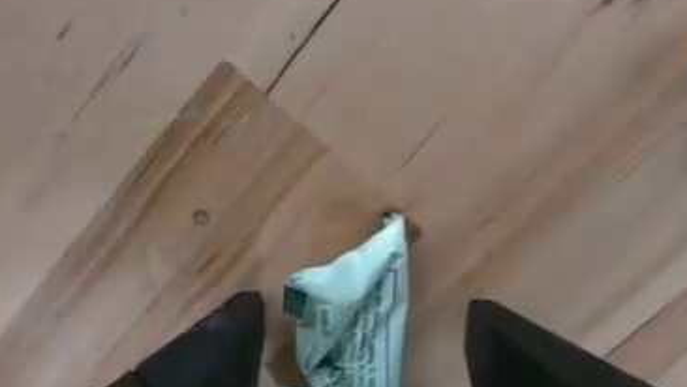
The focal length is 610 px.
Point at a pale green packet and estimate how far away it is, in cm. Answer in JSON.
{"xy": [346, 295], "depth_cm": 9.0}
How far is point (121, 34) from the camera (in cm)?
7.9
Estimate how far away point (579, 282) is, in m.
0.097
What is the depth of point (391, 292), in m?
0.090
